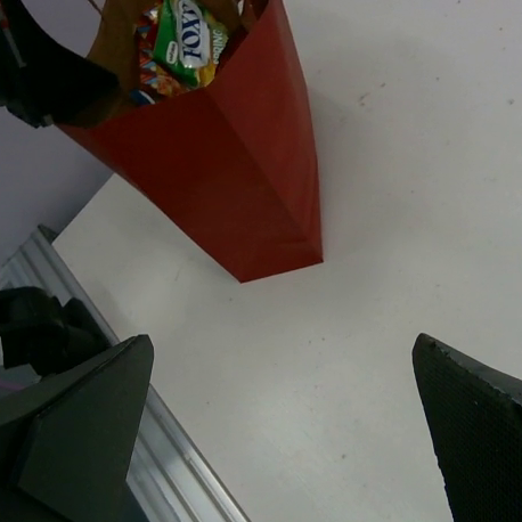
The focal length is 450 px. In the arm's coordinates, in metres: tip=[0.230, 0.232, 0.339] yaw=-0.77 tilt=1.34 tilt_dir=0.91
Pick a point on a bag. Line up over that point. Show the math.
Bag: at (220, 154)
Spot straight below the gripper: (419, 434)
Offset right in the image ≈ -0.105 m
Offset up in the image ≈ 0.202 m
Image right, in the arm's axes = (cos(yaw), sin(yaw)) = (cos(-0.77), sin(-0.77)) = (0.718, -0.696)
Image up, in the arm's axes = (-sin(yaw), cos(yaw)) = (0.696, 0.718)
Move = offset right × image right + offset up × image up = -0.105 × (0.718, -0.696) + 0.202 × (0.696, 0.718) = (0.065, 0.218) m
Goal = tip + move = (0.230, 0.232) + (0.065, 0.218) = (0.295, 0.450) m
Length of the move = √(0.065² + 0.218²) = 0.227 m
Already lined up (within 0.02 m)? 0.227 ≥ 0.02, so no
